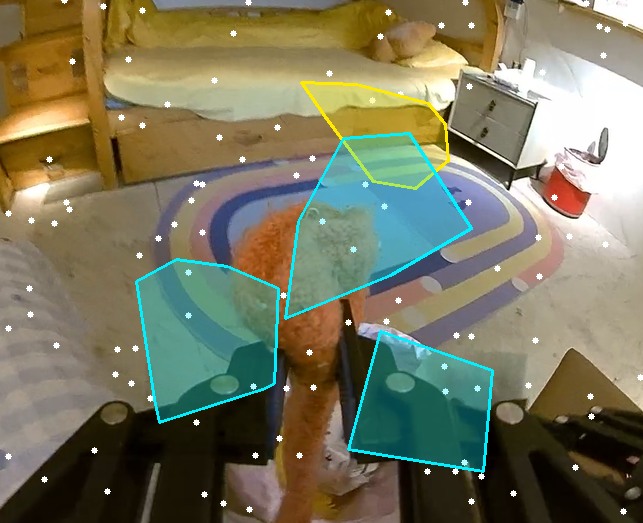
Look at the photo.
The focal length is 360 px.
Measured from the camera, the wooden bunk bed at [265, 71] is 115 centimetres away.
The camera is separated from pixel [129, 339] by 68 centimetres.
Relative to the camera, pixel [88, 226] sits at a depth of 93 centimetres.
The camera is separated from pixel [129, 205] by 103 centimetres.
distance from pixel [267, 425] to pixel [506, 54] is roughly 212 centimetres
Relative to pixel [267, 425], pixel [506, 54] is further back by 145 centimetres.
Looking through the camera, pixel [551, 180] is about 138 centimetres away.
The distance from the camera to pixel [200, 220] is 101 centimetres.
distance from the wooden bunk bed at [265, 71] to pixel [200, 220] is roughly 61 centimetres
